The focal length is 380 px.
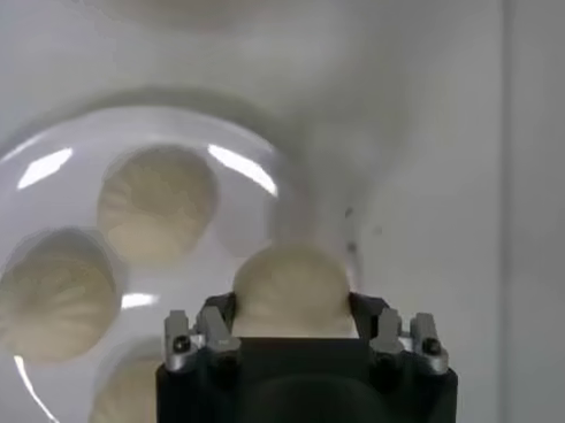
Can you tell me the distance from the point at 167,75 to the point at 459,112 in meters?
0.279

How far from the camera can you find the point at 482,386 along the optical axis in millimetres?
354

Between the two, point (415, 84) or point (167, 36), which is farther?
point (415, 84)

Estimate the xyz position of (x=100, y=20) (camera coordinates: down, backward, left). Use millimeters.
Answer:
(-163, -316, 155)

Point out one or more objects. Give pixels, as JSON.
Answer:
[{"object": "held baozi", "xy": [294, 293]}]

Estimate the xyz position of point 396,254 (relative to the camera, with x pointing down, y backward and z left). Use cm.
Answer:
(4.2, -36.7, -11.0)

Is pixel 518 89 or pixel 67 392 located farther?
pixel 518 89

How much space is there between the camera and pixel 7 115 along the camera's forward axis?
1.055 ft

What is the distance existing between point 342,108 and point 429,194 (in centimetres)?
12.0

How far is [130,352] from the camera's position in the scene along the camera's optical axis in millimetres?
323

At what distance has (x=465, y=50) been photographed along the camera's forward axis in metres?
0.367

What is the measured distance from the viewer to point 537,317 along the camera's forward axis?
1.172ft

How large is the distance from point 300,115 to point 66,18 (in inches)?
8.77

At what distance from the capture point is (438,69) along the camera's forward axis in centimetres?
36.6

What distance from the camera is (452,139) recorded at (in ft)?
1.219

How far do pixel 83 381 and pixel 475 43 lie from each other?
47.5 cm

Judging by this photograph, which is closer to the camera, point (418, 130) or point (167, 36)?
point (167, 36)

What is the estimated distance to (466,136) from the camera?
0.372 m
